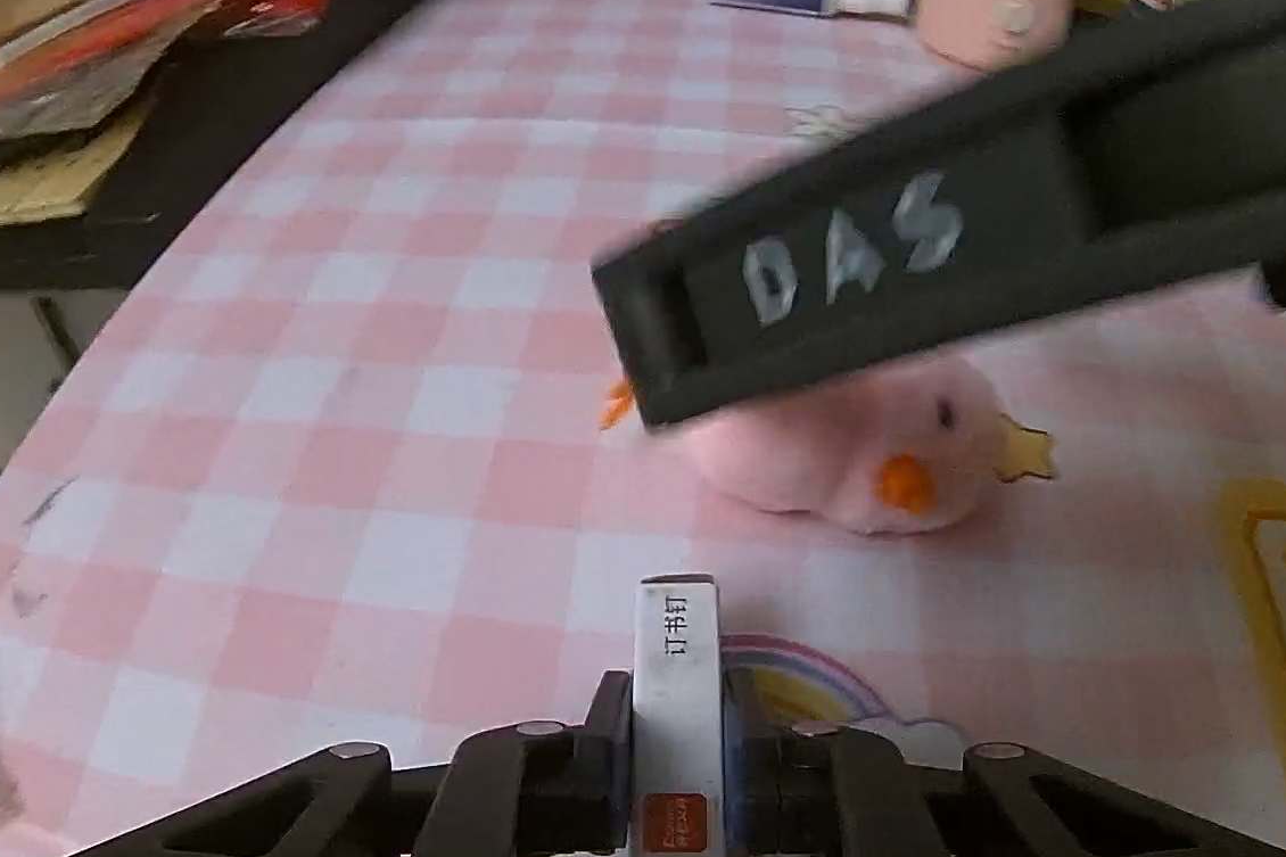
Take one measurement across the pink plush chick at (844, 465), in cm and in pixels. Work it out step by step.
True size ~ 6.7 cm
Opposite edges: (732, 496), (1004, 421)
Size in pixels = sqrt((1004 - 732)**2 + (496 - 421)**2) = 282 px
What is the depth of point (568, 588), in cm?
19.7
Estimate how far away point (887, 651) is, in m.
0.19
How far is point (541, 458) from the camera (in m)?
0.22
